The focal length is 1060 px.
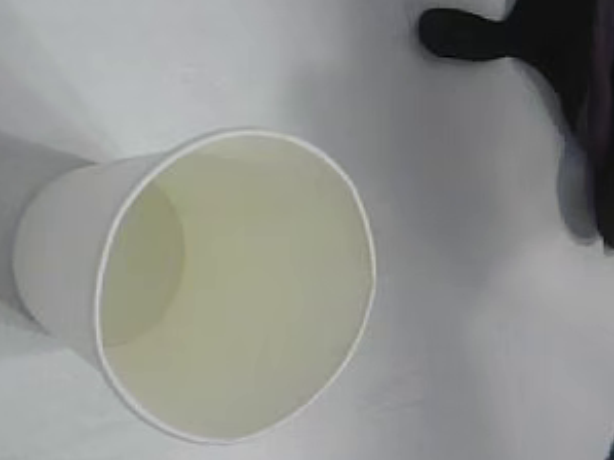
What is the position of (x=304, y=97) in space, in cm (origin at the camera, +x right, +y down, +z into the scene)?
(-0.1, -4.1, 33.3)

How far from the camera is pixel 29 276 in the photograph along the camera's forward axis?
0.26 meters

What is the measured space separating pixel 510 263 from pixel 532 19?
0.286 feet

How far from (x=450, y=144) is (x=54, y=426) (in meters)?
0.17

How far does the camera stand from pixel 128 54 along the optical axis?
0.30 metres

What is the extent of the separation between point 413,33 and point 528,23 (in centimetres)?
5.0

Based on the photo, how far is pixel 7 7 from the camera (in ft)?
0.90

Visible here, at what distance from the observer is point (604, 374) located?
1.389 feet

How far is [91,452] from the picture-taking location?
29.4 cm

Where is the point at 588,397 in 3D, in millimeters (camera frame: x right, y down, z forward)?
(109, 65, 419)

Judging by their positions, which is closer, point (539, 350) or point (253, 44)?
point (253, 44)

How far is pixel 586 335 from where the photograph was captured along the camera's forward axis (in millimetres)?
416

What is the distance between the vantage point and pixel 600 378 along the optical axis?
1.387ft

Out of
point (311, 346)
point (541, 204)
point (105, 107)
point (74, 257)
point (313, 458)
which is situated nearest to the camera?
point (74, 257)

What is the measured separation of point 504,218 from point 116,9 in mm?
165

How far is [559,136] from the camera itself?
402 millimetres

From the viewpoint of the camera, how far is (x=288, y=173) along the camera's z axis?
0.24 m

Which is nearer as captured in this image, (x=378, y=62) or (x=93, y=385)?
(x=93, y=385)

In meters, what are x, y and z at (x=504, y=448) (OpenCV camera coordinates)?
(0.072, 0.080, 0.393)

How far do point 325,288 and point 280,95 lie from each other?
100 millimetres

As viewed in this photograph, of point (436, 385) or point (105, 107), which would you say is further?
point (436, 385)

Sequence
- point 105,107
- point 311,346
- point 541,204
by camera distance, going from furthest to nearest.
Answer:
point 541,204 → point 105,107 → point 311,346

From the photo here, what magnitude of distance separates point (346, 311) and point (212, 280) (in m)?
0.07
